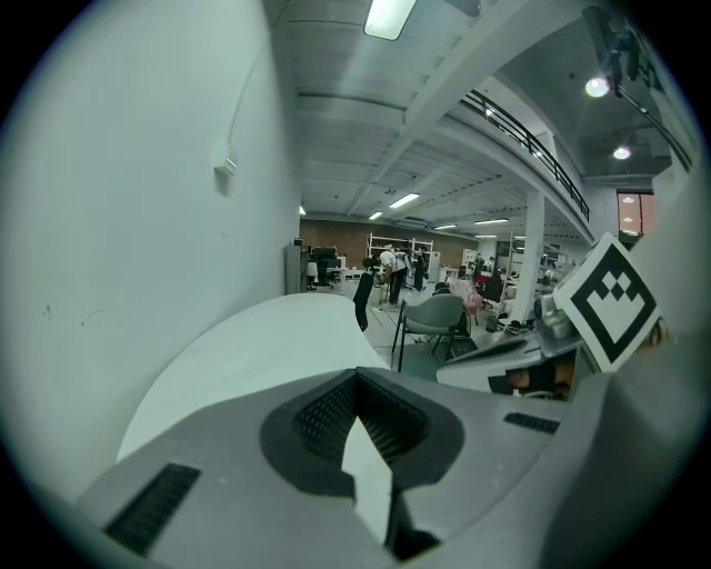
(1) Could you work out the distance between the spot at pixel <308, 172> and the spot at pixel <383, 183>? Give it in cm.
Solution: 164.4 cm.
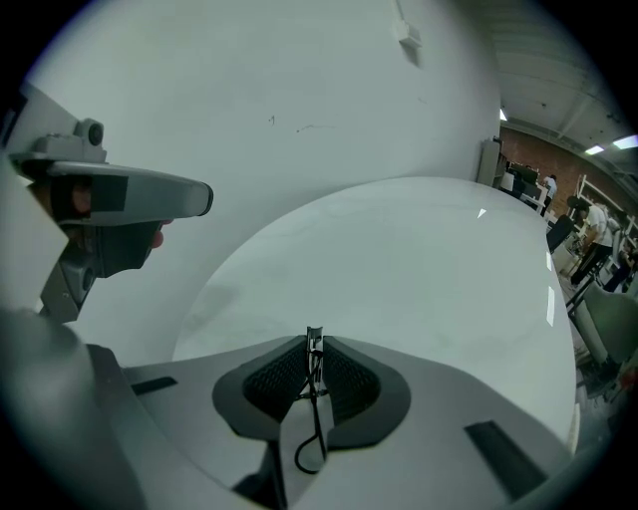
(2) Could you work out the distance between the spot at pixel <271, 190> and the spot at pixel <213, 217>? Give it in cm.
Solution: 16.2 cm.
